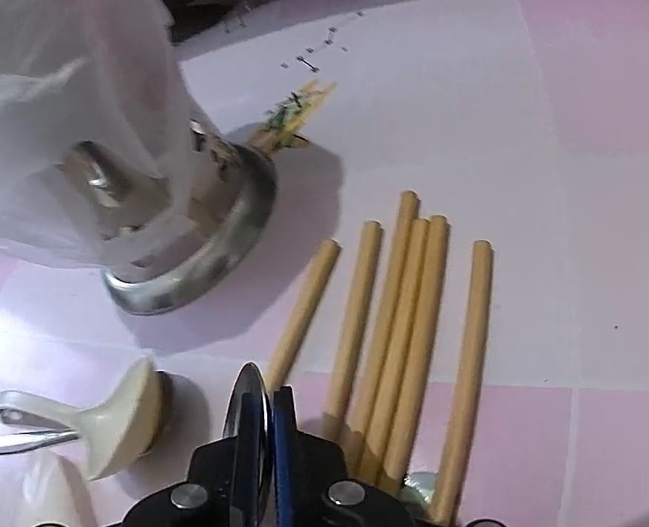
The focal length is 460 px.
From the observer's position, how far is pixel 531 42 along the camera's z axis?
0.22 metres

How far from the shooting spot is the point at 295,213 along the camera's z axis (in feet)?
0.70

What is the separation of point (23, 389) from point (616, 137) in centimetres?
34.0

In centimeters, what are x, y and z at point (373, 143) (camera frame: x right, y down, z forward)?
(2.5, -5.9, 22.0)

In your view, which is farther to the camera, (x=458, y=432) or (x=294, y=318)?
(x=294, y=318)

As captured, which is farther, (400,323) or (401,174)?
(401,174)

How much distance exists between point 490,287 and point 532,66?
137mm

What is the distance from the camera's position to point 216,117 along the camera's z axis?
30.3 cm

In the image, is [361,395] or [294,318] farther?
[294,318]

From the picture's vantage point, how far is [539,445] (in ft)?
0.38

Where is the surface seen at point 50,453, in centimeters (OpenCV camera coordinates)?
(-13.5, 9.5, 18.4)

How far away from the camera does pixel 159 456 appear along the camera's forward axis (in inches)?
6.42

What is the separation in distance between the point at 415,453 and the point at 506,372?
1.48 inches

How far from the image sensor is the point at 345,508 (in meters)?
0.07

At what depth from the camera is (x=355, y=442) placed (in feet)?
0.44

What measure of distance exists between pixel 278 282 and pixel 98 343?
10.9cm

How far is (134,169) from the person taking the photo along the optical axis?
0.15m
